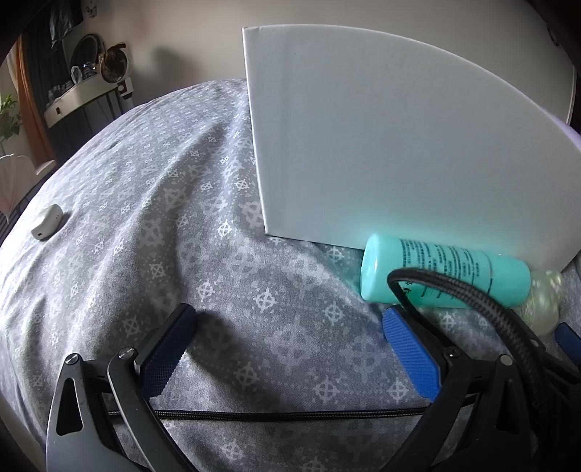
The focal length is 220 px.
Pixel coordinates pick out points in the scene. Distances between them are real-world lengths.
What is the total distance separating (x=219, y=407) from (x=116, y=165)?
0.28 metres

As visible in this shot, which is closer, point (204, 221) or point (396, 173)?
point (396, 173)

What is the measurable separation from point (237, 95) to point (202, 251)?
1.070 ft

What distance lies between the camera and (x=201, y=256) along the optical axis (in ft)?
0.41

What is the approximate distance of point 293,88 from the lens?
69 mm

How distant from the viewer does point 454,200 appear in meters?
0.08

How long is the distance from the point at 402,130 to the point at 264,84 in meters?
0.06

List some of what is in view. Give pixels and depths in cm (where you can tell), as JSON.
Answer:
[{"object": "teal bottle", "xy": [444, 269]}, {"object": "grey patterned cloth", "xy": [152, 203], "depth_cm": 14.2}, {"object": "white box", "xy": [399, 145], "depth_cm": 7.5}]

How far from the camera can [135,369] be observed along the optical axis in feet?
0.18

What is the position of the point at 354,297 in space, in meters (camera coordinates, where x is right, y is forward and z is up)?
(0.035, 0.109, -0.030)

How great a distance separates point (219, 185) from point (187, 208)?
0.03 metres

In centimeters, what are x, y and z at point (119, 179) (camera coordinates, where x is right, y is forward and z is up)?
(-17.9, 18.0, 6.3)

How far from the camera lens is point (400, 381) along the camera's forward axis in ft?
0.26

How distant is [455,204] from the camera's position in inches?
3.32

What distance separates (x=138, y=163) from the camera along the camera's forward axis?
198 mm

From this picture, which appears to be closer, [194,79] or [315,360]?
[315,360]

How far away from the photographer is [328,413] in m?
0.07

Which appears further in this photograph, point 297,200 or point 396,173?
point 297,200
